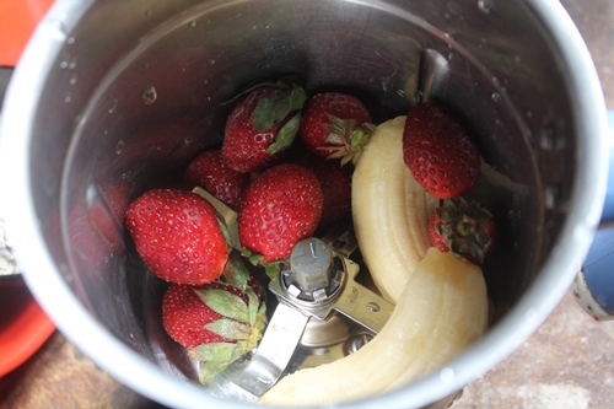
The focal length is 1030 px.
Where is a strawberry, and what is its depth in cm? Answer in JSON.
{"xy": [214, 323], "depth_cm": 37.5}
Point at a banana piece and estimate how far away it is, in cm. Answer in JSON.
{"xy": [403, 339], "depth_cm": 34.4}
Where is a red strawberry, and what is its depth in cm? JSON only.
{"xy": [178, 236], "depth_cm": 36.1}
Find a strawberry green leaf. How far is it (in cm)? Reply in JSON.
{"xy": [225, 303], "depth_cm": 37.7}
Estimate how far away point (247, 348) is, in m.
0.38
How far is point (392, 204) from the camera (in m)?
0.38
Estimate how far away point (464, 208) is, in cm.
36.8
